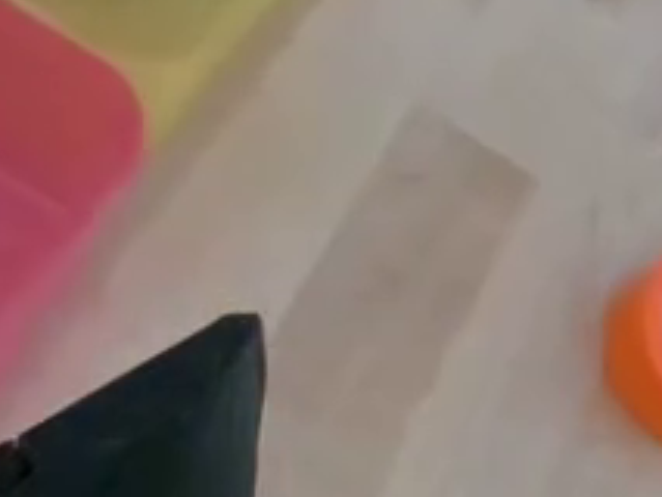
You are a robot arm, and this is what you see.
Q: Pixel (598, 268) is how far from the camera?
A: roughly 0.331 m
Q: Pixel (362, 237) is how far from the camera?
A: roughly 0.312 m
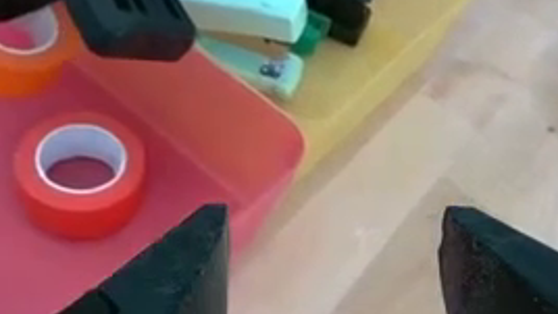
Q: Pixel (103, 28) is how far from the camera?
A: roughly 0.257 m
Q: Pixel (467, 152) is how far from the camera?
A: roughly 0.421 m
